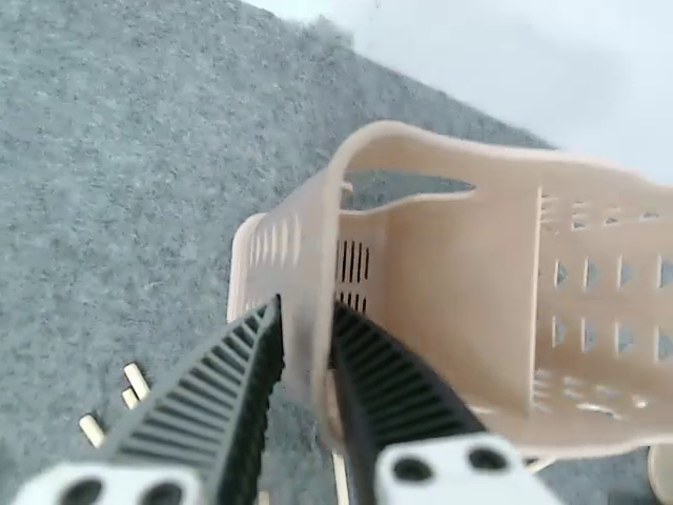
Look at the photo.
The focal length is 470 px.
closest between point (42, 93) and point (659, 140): Point (42, 93)
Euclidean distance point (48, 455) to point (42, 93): 17.6 cm
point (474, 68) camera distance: 32.0 cm
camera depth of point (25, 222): 23.0 cm
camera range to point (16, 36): 24.1 cm
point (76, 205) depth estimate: 23.8 cm
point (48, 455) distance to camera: 22.0 cm
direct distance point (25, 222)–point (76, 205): 2.4 cm
